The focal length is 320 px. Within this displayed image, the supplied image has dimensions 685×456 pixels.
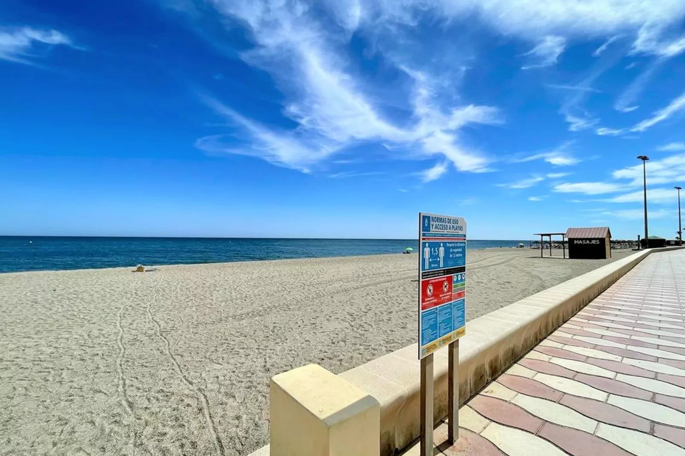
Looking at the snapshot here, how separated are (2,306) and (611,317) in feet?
43.8

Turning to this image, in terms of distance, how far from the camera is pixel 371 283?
39.1ft

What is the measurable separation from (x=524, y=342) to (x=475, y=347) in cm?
129

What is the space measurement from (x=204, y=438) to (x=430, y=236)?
2.64 m

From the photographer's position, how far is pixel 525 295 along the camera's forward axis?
8977mm

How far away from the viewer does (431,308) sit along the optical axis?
5.81 feet

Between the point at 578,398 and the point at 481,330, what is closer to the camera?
the point at 578,398

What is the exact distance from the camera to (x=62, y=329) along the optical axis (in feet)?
20.3

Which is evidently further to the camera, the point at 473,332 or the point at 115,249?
the point at 115,249

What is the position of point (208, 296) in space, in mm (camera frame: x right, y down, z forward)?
(-3878, 1998, 9398)

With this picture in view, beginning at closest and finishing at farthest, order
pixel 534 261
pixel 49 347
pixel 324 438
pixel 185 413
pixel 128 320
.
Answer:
pixel 324 438 → pixel 185 413 → pixel 49 347 → pixel 128 320 → pixel 534 261

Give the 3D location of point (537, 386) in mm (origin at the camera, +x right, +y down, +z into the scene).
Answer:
(1703, 1389, 2834)

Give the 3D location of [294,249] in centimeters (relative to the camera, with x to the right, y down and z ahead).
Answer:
(-838, 376, 5662)

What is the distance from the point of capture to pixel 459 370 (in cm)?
247

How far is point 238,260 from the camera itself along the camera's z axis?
3141 centimetres

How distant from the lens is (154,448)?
266 centimetres

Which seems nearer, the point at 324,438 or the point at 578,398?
the point at 324,438

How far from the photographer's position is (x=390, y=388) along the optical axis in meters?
2.01

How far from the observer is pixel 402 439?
2025 millimetres

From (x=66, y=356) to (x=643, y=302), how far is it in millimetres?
10407

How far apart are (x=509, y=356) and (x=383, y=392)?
6.58 ft

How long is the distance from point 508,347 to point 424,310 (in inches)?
82.1

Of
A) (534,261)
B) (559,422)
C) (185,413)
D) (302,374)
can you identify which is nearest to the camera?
(302,374)
